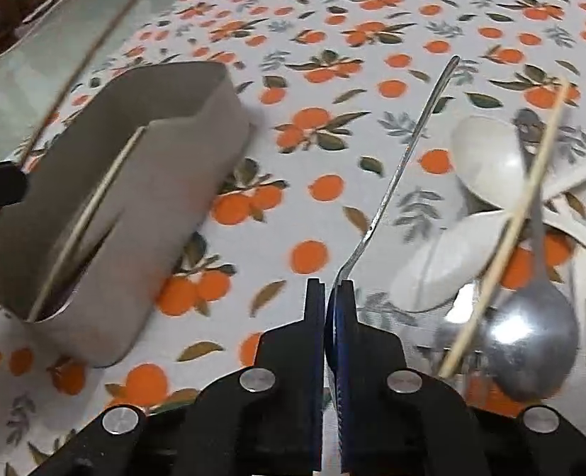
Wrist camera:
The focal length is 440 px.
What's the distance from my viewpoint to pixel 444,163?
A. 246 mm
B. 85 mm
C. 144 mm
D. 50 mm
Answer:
A.
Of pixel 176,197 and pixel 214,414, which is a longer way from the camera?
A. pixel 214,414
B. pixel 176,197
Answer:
B.
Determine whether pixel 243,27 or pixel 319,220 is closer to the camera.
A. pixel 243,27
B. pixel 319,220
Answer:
B.
